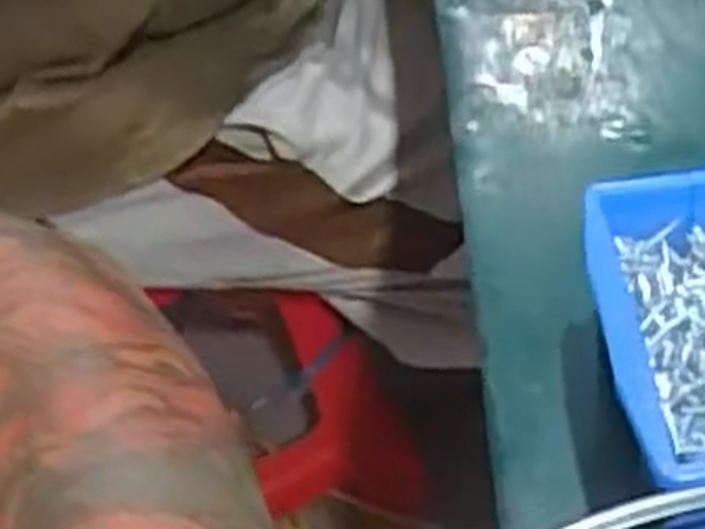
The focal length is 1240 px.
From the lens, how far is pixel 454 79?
2.041 ft

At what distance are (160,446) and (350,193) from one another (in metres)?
0.579

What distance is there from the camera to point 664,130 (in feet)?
1.910

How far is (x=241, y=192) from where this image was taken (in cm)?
86.3

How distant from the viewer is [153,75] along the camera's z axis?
87.6 centimetres

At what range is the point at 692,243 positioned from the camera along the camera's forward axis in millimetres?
461

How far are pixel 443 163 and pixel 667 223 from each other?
1.157ft

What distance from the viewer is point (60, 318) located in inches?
12.34

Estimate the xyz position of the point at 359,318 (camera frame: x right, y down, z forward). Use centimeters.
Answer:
(0.7, 4.3, 100.9)

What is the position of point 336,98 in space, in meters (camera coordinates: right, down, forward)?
(-0.010, -0.114, 0.855)

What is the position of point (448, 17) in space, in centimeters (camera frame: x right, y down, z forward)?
(5.1, -13.2, 65.5)

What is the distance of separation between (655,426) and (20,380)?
20.8 centimetres

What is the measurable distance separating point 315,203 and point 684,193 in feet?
1.390

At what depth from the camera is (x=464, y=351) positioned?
99.4 cm

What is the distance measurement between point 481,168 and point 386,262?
0.341 m

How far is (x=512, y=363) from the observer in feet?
1.592

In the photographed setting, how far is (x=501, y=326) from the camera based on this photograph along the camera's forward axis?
1.627 feet

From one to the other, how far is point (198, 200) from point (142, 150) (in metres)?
0.066
